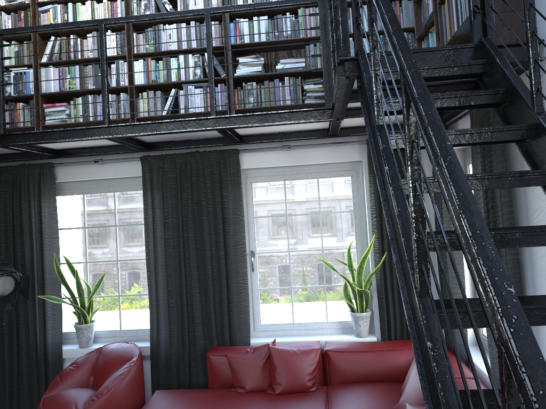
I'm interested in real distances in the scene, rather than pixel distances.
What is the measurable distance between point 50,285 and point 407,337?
130 inches

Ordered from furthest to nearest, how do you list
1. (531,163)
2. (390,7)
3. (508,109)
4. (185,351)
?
(185,351), (508,109), (531,163), (390,7)

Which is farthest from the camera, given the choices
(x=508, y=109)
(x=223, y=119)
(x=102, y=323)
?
(x=102, y=323)

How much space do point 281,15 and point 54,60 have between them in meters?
2.13

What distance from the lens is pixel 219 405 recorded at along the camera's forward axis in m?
3.52

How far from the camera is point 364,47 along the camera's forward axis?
208 centimetres

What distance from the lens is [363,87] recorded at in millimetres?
2176

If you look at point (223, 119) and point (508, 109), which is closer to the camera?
point (508, 109)

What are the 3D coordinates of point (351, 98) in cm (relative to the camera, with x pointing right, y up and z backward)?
(48, 54, -290)

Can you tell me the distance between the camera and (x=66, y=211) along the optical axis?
472cm

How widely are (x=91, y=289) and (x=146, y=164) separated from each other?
1337mm

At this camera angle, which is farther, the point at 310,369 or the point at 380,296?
the point at 380,296

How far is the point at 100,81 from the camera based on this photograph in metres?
4.31

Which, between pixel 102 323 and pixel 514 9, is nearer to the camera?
pixel 514 9

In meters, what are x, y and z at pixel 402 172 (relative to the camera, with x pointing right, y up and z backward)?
(1.15, 0.12, -4.19)

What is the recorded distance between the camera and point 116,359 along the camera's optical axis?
3.98 metres

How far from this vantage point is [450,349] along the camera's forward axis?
376 centimetres

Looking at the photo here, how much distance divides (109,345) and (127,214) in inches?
48.3

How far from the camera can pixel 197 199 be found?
14.3 ft

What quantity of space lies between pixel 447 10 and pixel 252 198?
2.44 metres

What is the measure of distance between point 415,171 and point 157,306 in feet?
11.9

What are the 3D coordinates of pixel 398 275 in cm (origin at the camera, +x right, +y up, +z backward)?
(39, -28, -145)

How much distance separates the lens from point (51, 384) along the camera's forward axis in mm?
3963
